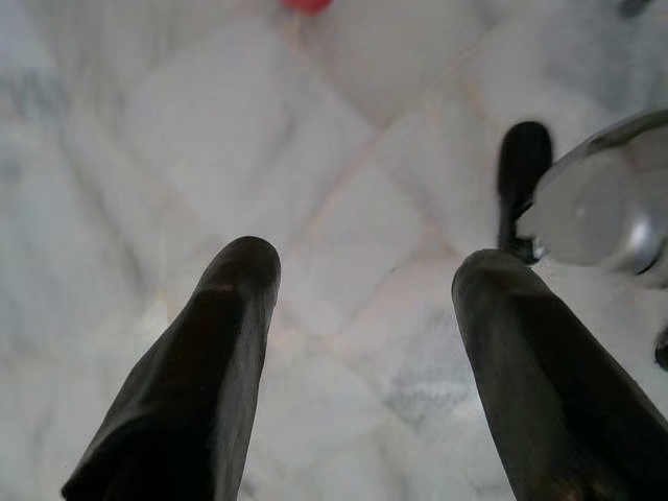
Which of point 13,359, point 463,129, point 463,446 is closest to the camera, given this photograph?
point 463,129

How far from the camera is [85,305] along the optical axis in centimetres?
78.2

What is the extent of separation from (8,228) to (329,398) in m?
0.670

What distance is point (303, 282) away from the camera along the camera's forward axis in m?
0.676

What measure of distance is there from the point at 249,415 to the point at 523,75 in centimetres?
62.2

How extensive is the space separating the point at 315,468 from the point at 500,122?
2.109 feet

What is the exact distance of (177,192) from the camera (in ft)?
2.241

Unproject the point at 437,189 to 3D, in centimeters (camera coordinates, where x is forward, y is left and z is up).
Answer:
(61.7, -14.5, 8.5)

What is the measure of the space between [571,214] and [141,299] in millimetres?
683

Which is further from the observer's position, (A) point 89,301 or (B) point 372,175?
(A) point 89,301

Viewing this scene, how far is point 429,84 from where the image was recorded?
592 mm

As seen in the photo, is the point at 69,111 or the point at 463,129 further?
the point at 69,111

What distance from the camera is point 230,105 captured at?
642 millimetres

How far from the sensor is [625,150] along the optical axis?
0.267 metres

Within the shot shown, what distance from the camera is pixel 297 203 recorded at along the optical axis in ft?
2.143

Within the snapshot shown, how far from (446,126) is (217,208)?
0.370m

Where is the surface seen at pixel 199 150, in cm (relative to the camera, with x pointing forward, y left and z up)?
(66.2, 21.6, 15.2)

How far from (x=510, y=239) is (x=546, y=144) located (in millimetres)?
138

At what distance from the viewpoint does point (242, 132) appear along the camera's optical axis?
646 mm

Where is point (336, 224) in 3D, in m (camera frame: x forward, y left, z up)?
(0.650, 0.002, 0.035)

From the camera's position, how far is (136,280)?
73.7cm

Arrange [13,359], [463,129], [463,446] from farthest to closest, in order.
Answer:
[13,359], [463,446], [463,129]

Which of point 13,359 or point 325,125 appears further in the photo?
point 13,359
